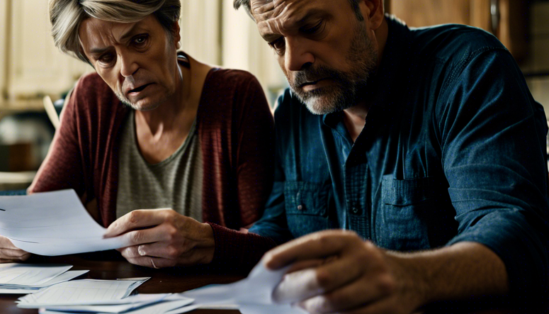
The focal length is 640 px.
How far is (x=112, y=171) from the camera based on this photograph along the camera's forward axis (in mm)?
1520

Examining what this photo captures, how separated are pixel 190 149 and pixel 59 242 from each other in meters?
0.54

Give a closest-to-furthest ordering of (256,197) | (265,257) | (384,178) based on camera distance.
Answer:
(265,257)
(384,178)
(256,197)

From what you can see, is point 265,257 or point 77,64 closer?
point 265,257

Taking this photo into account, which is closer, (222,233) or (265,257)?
(265,257)

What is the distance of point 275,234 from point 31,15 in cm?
271

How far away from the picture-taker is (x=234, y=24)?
3.70m

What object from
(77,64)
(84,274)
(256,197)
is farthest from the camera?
(77,64)

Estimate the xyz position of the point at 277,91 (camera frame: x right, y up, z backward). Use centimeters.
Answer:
(1, 36, -353)

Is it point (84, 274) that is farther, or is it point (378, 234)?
point (378, 234)

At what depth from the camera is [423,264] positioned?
0.73 m

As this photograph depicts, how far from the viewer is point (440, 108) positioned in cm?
109

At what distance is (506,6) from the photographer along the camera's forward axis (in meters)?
2.77

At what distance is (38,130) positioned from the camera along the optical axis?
309 centimetres

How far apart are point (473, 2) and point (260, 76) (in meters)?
1.37

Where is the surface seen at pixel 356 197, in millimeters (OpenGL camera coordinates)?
(153, -75, -1228)

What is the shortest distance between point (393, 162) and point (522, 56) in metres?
2.07

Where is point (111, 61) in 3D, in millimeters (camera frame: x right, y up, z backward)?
(-367, 215, -1422)

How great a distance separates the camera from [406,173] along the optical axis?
1.15m

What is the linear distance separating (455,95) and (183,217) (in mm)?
479

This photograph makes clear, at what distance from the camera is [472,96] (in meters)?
1.02

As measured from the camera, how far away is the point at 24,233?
1026 millimetres

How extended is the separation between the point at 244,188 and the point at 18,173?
5.72 feet
